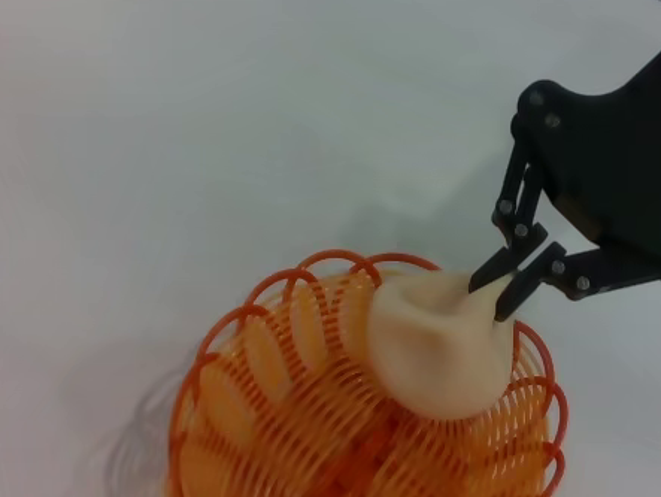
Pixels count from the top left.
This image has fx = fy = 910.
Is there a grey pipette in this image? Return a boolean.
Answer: False
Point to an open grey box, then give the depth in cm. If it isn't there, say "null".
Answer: null
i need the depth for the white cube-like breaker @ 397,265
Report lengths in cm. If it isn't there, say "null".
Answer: null
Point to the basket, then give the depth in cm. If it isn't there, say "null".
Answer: 218,455, 32.6 cm
